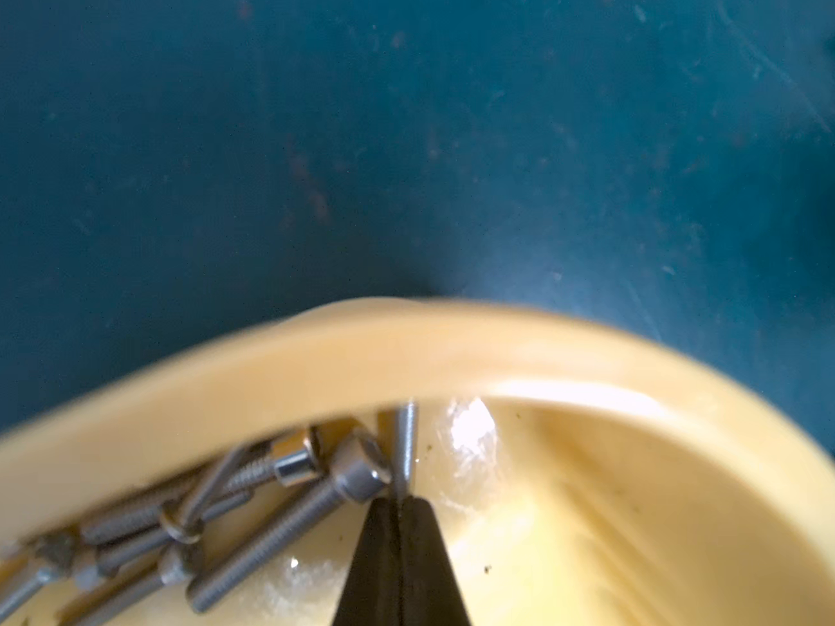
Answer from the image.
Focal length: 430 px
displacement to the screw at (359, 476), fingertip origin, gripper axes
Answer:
I can touch the screw at (359, 476) with my fingertips by moving 0.009 m to the left, 0.016 m up and 0.001 m back.
